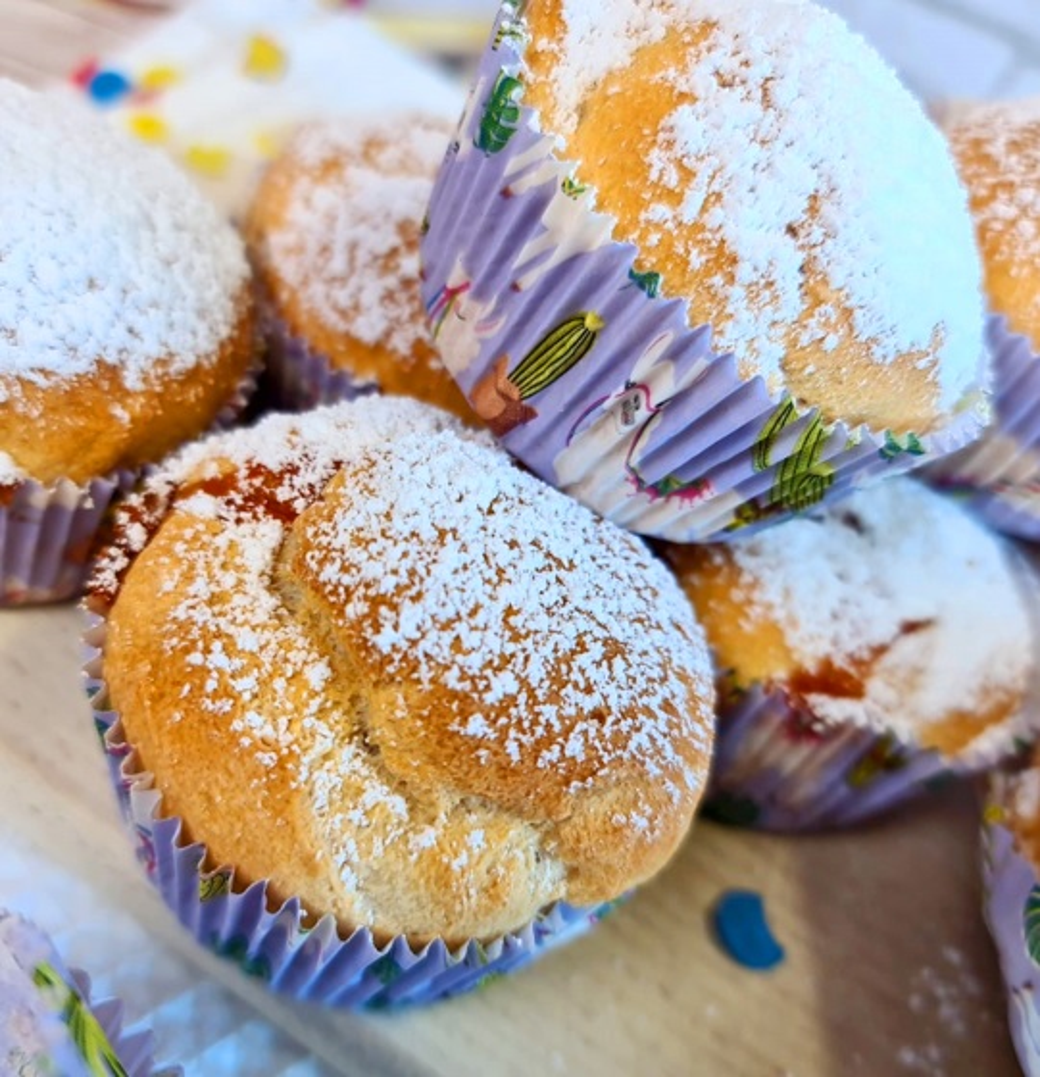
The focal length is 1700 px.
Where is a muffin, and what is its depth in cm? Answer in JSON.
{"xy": [395, 702], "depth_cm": 17.5}
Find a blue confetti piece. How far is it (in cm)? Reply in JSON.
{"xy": [746, 931], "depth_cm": 21.1}
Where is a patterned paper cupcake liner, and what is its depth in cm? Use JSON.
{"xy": [285, 927], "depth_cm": 17.5}
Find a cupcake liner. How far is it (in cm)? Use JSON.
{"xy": [612, 347], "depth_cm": 18.5}
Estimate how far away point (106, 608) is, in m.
0.187
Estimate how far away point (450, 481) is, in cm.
18.6
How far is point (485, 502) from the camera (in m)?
0.187
